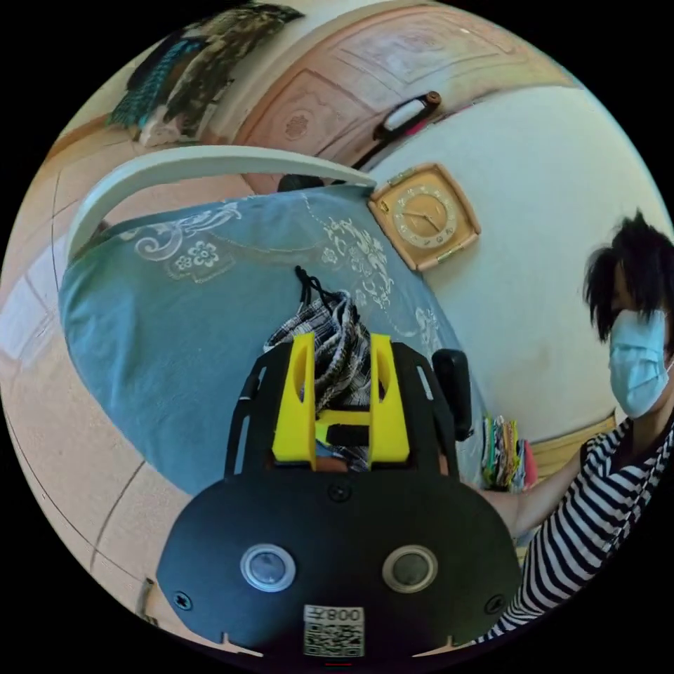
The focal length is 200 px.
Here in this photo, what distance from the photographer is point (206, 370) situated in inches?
6.46

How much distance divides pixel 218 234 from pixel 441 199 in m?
0.731

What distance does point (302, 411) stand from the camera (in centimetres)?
7.6

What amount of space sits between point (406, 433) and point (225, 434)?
0.552ft

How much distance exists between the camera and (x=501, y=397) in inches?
37.75

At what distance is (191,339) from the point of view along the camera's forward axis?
6.32 inches

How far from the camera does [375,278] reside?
462 mm

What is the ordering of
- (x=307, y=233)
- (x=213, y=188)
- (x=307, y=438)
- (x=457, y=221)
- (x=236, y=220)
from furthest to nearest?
(x=213, y=188) > (x=457, y=221) > (x=307, y=233) > (x=236, y=220) > (x=307, y=438)

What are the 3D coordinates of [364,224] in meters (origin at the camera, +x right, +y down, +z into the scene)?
(0.080, -0.359, 0.531)

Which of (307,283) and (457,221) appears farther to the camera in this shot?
(457,221)

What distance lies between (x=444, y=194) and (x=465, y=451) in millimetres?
956

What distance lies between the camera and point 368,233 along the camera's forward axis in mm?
525

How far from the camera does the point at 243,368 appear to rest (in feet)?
0.630

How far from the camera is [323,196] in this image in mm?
413

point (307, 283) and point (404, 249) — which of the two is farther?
point (404, 249)

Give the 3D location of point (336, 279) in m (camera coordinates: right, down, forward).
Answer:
(-0.003, -0.118, 0.353)

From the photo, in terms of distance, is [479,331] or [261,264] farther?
[479,331]

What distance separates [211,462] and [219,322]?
0.456 ft

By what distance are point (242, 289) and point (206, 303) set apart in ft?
0.160

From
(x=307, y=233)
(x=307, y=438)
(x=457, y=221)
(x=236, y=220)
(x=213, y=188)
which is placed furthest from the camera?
(x=213, y=188)

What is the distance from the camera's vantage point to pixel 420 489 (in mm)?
46

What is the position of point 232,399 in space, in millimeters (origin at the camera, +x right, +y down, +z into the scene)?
(-104, 54, 174)

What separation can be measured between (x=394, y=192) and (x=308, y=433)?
2.552 ft
